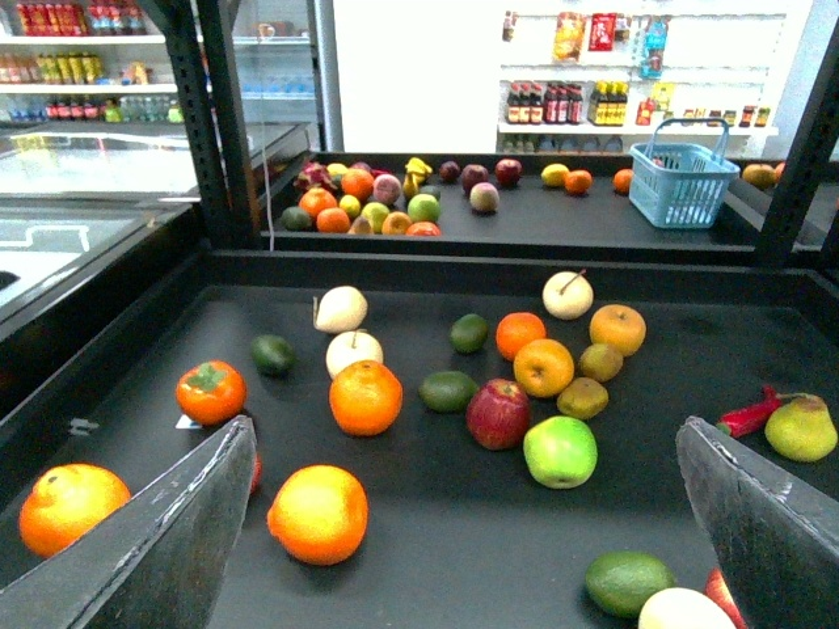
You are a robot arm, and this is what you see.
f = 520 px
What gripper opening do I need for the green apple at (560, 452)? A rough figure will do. roughly 8 centimetres
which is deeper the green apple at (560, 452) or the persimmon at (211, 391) the persimmon
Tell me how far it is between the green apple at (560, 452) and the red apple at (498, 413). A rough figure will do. roughly 9 centimetres
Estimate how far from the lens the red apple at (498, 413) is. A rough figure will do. roughly 64 centimetres
